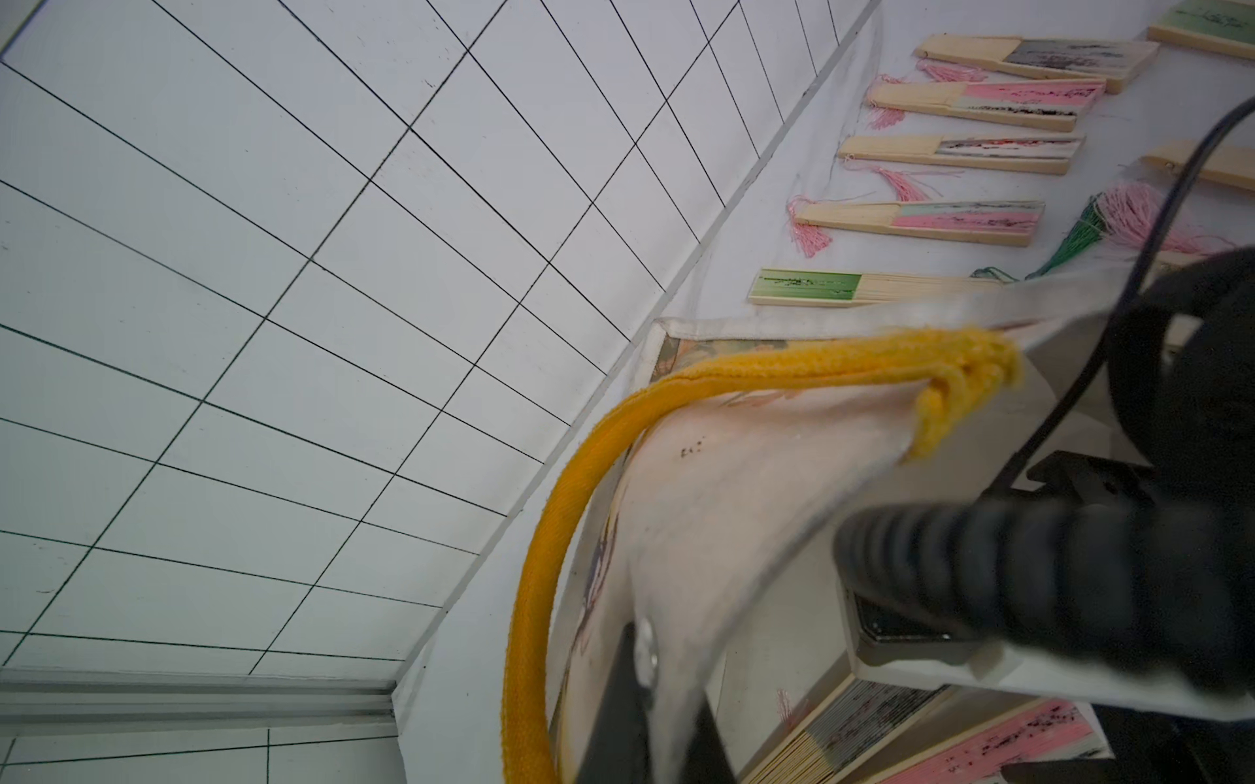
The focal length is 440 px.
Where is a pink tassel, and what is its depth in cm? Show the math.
Location: (943, 72)
Endpoints: (916, 67), (986, 78)
Apparent size = sqrt((986 - 916)**2 + (78 - 67)**2) = 71 px
Physical size ~ 6.9 cm
Depth = focal length * physical size / apparent size = 440 * 6.9 / 71 = 42.8 cm
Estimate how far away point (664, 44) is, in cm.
46.3
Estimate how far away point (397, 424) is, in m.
0.443
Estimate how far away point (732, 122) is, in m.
0.544
